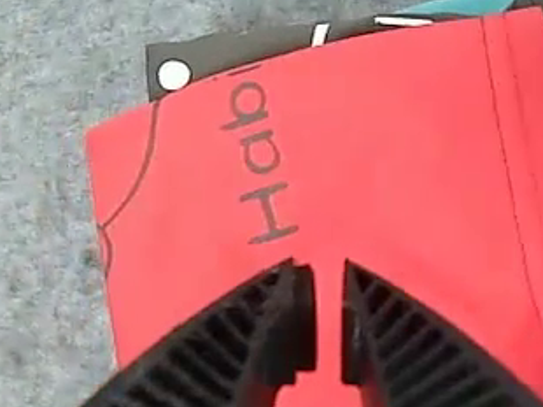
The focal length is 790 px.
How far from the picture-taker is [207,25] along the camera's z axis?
32.4cm

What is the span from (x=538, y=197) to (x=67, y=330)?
196 mm

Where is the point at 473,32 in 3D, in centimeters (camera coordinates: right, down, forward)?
(5.7, -4.8, 21.8)

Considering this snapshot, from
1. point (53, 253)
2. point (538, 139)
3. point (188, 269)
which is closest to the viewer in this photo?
point (538, 139)

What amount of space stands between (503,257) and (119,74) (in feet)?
0.602

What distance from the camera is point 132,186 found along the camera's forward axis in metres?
0.263

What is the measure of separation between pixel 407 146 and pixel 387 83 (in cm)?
1.9

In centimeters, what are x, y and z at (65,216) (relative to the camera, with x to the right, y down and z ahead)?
(-8.0, 0.5, 32.6)

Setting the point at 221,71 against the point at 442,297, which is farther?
the point at 221,71

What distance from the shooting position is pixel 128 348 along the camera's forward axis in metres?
0.255

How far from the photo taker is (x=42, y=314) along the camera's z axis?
1.064 ft

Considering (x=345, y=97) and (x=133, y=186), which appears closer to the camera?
(x=345, y=97)

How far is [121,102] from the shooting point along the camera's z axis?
1.071ft

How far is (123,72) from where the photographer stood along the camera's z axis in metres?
0.328

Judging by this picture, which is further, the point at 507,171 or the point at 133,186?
the point at 133,186

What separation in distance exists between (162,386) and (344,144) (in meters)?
0.135

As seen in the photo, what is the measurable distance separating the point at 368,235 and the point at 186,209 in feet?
0.198

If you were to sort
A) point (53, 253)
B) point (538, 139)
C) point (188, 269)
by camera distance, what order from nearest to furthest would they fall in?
1. point (538, 139)
2. point (188, 269)
3. point (53, 253)

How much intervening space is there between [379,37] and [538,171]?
0.060m

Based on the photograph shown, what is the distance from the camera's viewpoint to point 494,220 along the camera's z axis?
0.210 m

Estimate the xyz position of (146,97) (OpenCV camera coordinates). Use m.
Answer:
(-0.050, -0.042, 0.325)

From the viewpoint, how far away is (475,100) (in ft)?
0.706

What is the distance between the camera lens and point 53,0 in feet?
1.097
